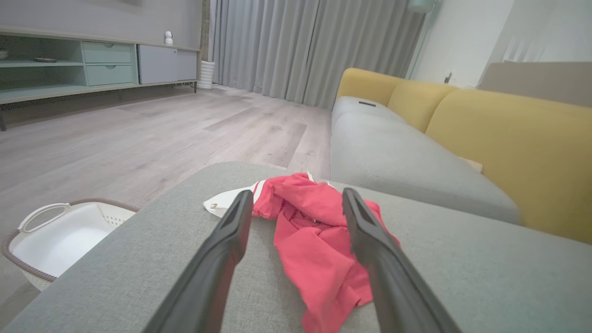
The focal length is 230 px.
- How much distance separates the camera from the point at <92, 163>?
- 102.5 cm
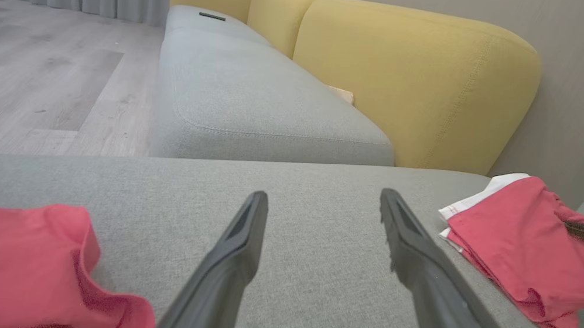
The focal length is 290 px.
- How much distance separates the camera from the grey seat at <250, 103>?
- 64.8 cm
